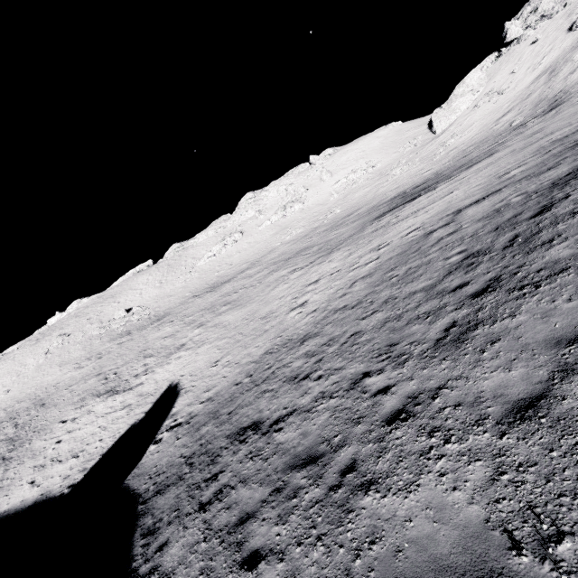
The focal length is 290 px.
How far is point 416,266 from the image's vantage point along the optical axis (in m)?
12.3

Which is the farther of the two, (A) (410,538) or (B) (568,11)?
(B) (568,11)

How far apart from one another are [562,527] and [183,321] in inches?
1475

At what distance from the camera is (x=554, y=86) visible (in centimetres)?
3453

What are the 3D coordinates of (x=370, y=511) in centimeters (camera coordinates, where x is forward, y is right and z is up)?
(450, 127, -346)

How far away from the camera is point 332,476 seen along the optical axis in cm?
568

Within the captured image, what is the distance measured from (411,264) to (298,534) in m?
10.9

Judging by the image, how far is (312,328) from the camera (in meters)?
15.0

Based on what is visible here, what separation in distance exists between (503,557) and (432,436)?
188 cm

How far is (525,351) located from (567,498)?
256 cm

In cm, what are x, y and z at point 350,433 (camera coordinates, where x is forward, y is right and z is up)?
(642, 137, -320)

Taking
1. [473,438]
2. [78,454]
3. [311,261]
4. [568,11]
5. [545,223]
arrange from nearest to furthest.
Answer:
[473,438] → [545,223] → [78,454] → [311,261] → [568,11]

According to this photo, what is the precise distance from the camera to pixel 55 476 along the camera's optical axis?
738 inches

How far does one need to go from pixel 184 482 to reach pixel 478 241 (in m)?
13.4

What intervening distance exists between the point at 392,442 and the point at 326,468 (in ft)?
5.14

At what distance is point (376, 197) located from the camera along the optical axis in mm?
46281

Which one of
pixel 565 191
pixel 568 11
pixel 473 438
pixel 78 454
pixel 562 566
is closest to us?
pixel 562 566

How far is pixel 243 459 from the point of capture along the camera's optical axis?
8.74 m

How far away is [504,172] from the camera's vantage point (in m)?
16.0

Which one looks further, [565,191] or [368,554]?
[565,191]

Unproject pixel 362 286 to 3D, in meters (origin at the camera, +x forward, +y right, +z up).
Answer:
(14.88, 3.79, 0.12)

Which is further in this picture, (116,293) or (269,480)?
(116,293)

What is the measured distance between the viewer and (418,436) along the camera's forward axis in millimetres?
5082
